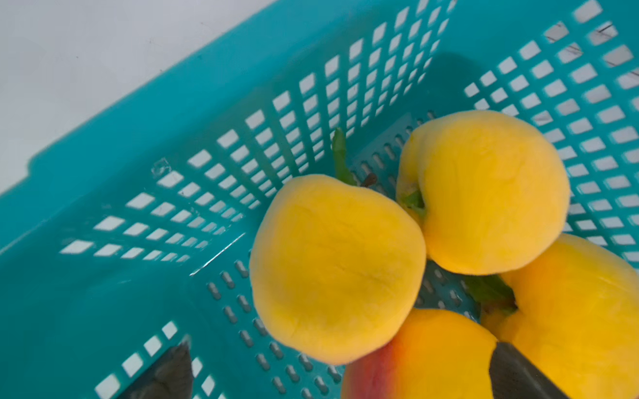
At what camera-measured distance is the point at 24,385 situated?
0.105 m

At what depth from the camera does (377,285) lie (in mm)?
116

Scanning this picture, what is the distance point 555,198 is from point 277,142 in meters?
0.112

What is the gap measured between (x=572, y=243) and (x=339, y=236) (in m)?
0.118

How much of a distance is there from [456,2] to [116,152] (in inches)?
5.28

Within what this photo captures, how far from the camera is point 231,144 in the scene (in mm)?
111

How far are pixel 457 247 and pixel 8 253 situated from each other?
0.475 feet

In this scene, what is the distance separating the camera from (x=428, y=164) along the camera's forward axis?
14.2 centimetres

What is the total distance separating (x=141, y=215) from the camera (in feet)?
0.363

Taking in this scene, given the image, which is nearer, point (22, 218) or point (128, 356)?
point (22, 218)

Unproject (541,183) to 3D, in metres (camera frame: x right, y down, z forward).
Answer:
(0.088, -0.006, 0.125)

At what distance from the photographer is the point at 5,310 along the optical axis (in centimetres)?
9.7

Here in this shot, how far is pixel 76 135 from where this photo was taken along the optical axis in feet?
0.279

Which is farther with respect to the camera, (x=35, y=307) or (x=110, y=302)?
(x=110, y=302)

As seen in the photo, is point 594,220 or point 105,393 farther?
point 594,220

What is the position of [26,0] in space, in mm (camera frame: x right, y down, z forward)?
(-162, -104, 181)

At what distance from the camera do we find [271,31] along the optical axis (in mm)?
91

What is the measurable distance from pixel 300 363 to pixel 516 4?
200mm

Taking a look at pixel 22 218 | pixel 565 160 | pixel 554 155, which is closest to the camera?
pixel 22 218

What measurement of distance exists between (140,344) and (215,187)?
75 millimetres

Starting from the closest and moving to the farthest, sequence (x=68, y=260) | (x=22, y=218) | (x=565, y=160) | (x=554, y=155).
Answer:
(x=22, y=218) < (x=68, y=260) < (x=554, y=155) < (x=565, y=160)

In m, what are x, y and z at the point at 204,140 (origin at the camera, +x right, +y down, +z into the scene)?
(-0.034, -0.017, 0.097)

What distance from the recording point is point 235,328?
0.187 m
